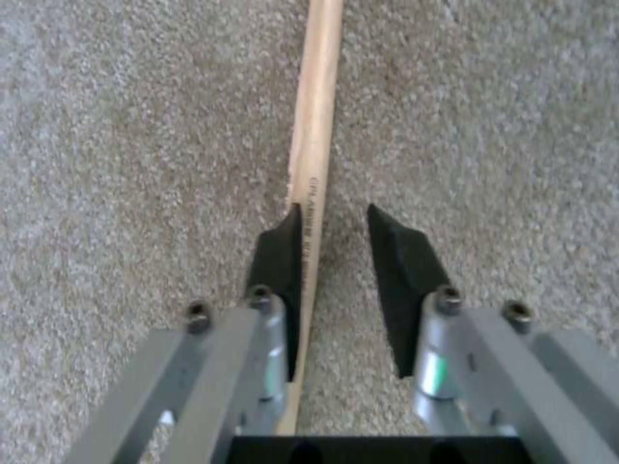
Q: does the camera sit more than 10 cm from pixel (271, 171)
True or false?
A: True.
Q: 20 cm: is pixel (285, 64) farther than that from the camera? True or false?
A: False.
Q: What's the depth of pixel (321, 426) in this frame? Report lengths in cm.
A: 14.1
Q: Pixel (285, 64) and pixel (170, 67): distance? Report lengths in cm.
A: 6.3
